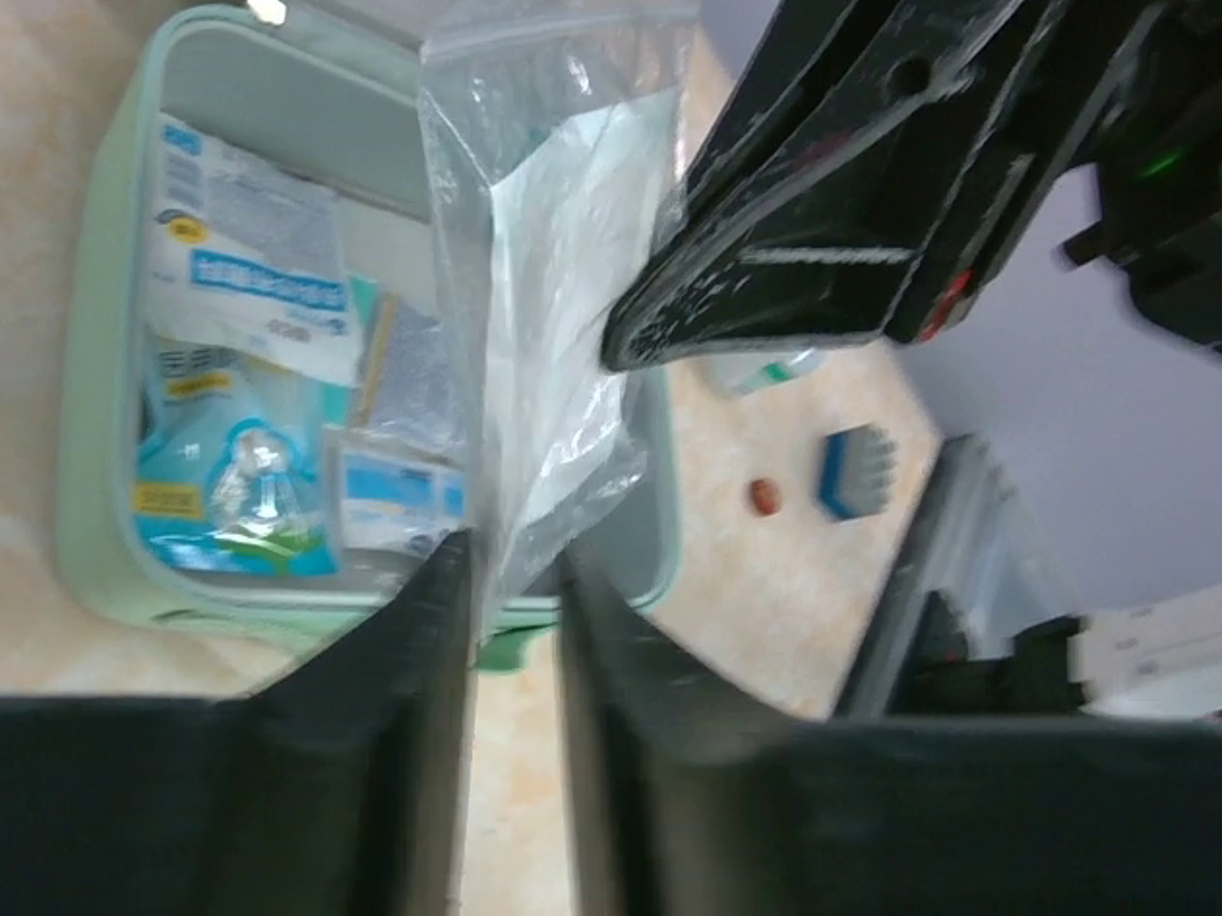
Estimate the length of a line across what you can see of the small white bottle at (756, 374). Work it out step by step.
True span ≈ 7.1 cm
Opposite edges: (708, 377), (812, 371)
Span in pixels = √((812 - 708)² + (377 - 371)²) = 104 px
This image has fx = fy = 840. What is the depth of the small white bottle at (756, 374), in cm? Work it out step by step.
Distance from the camera = focal length × true span / span in pixels = 840 × 7.1 / 104 = 57.3 cm
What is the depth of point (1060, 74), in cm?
17.3
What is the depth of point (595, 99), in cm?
15.2
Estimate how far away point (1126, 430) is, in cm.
75.9
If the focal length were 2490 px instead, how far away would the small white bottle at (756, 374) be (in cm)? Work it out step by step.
Distance from the camera = focal length × true span / span in pixels = 2490 × 7.1 / 104 = 170.0 cm
